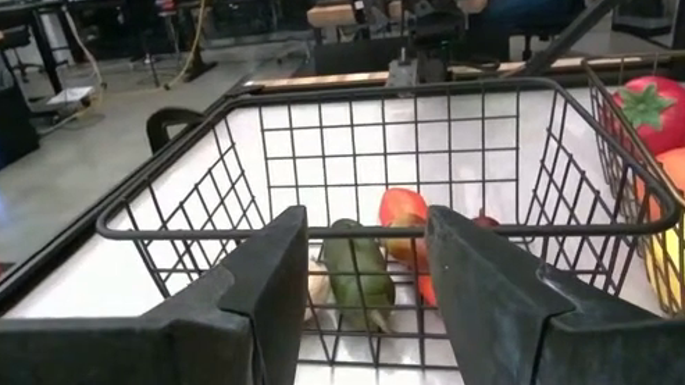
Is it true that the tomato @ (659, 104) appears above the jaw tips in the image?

yes

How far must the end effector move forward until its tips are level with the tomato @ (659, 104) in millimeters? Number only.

255

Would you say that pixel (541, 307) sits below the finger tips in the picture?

yes

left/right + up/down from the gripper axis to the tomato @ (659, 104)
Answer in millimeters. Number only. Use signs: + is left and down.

(-258, 33)

